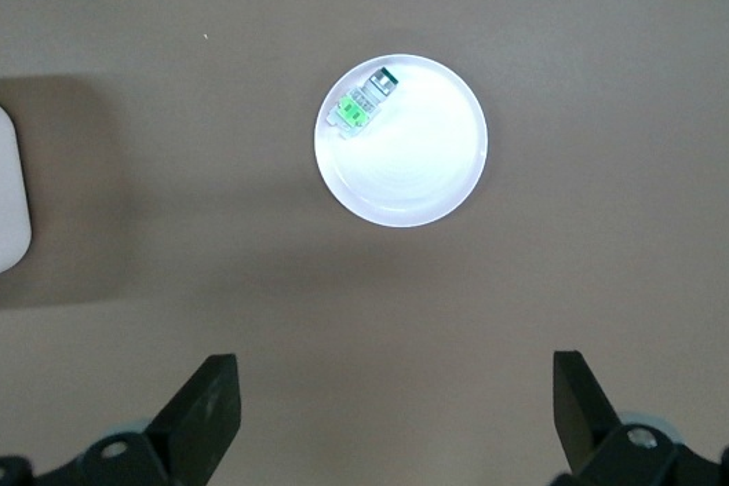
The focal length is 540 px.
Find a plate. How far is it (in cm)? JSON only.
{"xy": [405, 172], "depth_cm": 58.6}
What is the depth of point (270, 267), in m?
0.600
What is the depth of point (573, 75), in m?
0.575
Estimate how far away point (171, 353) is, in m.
0.611
